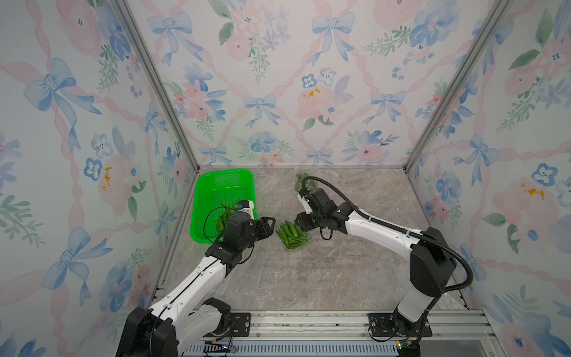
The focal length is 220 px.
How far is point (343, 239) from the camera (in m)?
0.963
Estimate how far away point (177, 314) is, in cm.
43.2
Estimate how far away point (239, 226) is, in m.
0.608
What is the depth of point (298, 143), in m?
1.147
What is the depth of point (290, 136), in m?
1.110
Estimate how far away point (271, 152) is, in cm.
119.2
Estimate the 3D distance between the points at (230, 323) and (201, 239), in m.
0.317
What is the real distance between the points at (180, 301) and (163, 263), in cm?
57.3
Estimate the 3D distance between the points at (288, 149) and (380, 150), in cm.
49.4
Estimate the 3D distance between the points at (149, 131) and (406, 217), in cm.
116.2
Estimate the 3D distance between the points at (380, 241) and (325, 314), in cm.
41.2
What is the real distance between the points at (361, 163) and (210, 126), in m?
0.826
